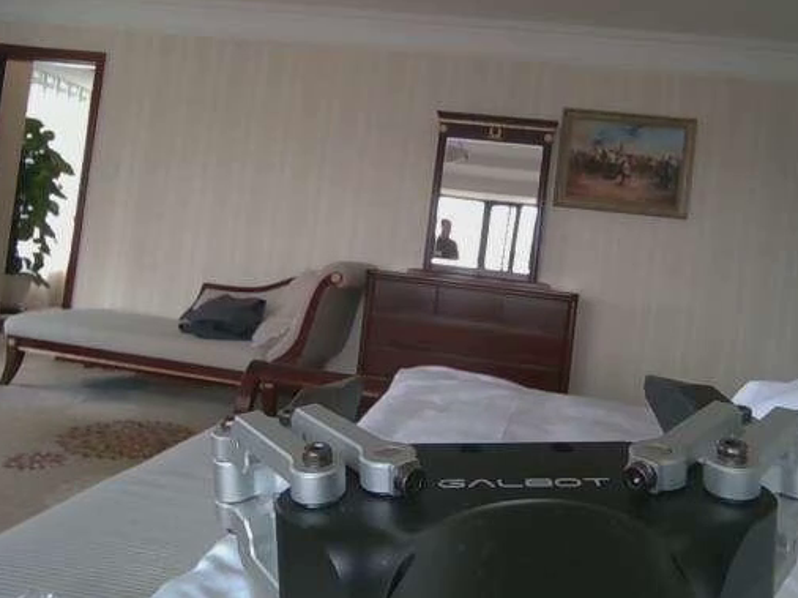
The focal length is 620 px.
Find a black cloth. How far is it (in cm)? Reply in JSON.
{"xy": [224, 317], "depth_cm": 335.7}
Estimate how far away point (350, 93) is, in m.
3.942
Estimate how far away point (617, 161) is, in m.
3.743
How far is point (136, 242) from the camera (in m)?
4.038
